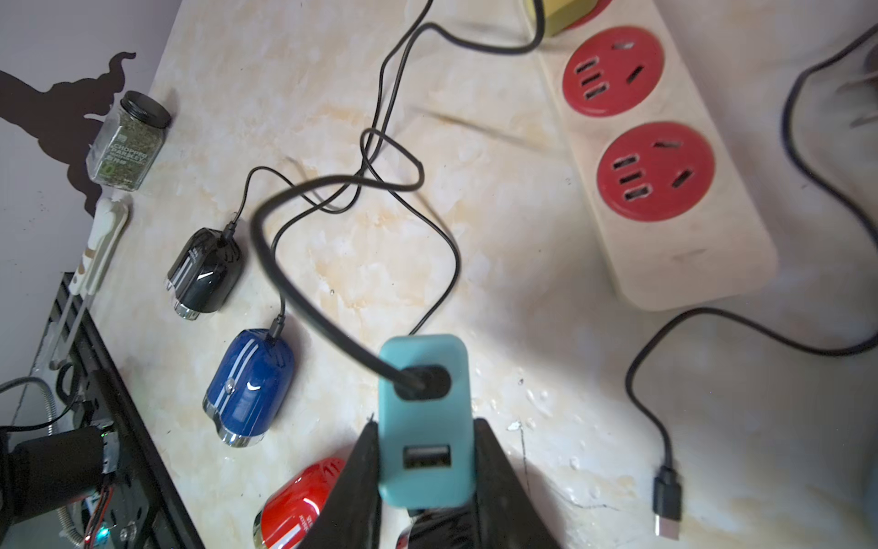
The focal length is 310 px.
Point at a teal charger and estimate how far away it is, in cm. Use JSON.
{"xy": [425, 429], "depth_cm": 8.3}
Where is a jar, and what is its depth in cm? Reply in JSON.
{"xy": [129, 140], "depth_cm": 35.6}
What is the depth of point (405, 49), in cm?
22.3
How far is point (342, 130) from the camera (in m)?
0.242
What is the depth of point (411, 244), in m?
0.200
